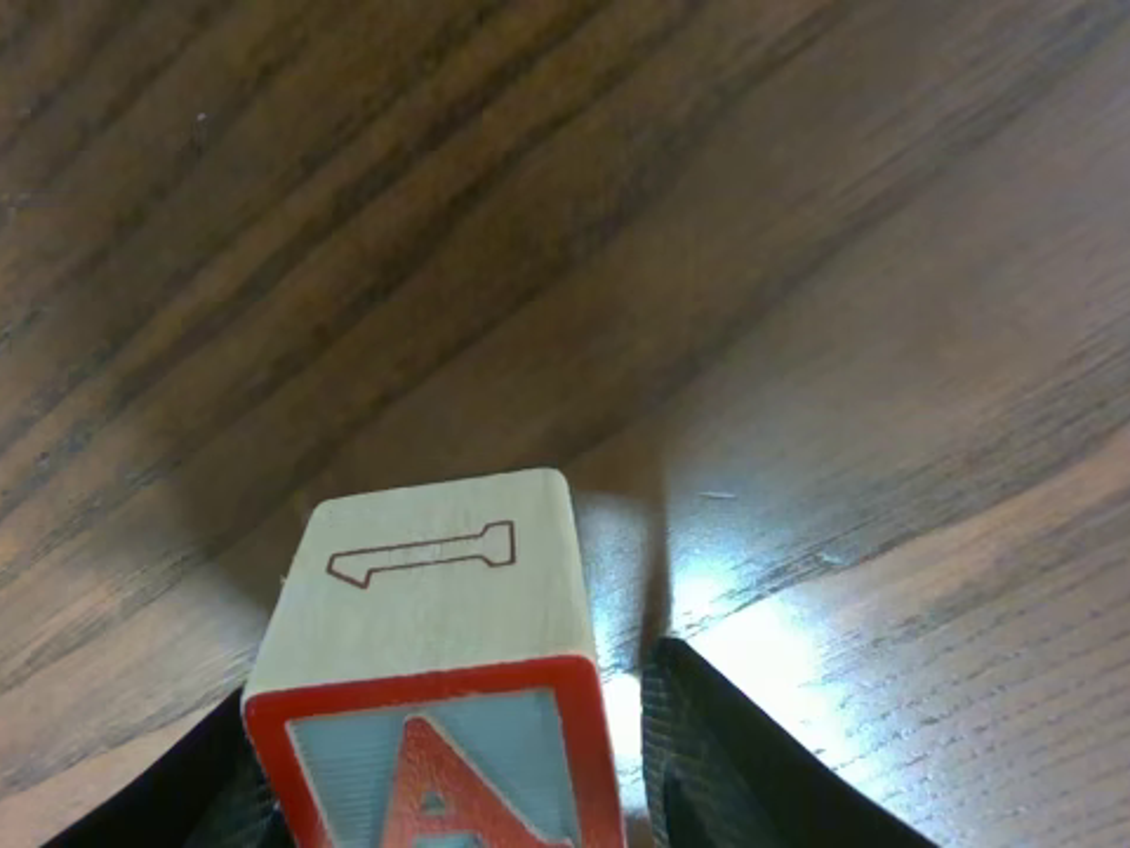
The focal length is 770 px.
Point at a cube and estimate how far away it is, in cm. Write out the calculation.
Location: (422, 698)
Endpoints: (242, 707), (594, 654)
Size in pixels = √((594 - 242)² + (707 - 654)²) = 356 px
Real size ≈ 3.0 cm
Distance from the camera = focal length · real size / size in pixels = 770 · 3.0 / 356 = 6.5 cm
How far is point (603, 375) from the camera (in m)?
0.082
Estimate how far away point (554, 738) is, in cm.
6.5
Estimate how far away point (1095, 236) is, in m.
0.075
